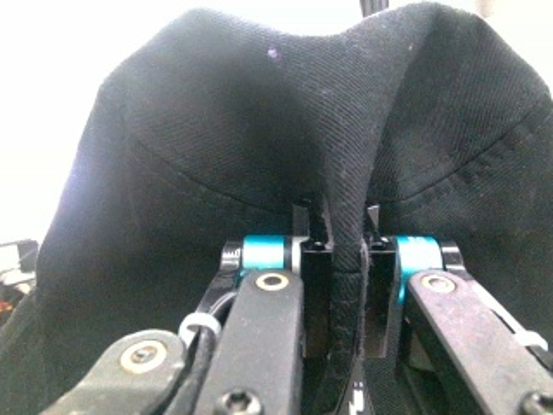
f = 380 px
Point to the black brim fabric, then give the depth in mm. [344, 260], 82 millimetres
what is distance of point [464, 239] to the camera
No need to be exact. 104 millimetres
